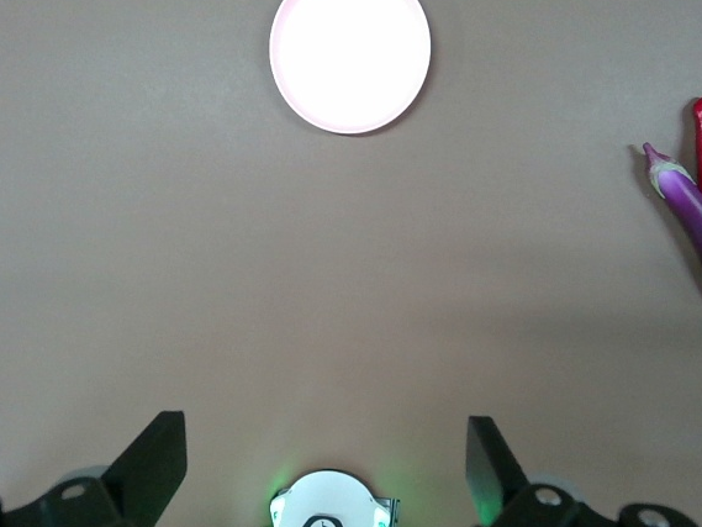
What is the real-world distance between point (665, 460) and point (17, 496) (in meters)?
1.031

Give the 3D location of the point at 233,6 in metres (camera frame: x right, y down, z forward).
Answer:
(-0.149, -0.326, 0.604)

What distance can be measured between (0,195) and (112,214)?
0.167 metres

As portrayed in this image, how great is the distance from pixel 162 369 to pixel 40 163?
1.118 feet

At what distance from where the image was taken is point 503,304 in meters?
0.662

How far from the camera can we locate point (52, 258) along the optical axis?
700 millimetres

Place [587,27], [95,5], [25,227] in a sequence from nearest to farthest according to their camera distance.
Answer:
[587,27] < [95,5] < [25,227]

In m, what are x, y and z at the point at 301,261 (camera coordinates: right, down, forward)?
(-0.069, -0.003, 0.671)

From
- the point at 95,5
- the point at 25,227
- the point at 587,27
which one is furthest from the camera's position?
the point at 25,227

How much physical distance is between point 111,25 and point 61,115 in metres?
0.140

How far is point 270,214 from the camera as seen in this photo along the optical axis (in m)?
0.659

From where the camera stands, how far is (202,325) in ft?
2.312

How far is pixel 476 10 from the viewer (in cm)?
58.4

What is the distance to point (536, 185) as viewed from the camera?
2.050ft

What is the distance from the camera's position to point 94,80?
0.639 meters

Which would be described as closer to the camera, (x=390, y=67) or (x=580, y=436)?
(x=390, y=67)

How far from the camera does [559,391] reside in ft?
2.245

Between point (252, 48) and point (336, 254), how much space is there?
289 mm

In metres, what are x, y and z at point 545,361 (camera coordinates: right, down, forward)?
(0.278, 0.139, 0.676)

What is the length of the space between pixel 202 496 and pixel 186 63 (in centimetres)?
65.6

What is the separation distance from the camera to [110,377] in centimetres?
73.6

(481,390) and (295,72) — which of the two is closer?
(295,72)

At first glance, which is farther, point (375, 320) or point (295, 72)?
point (375, 320)
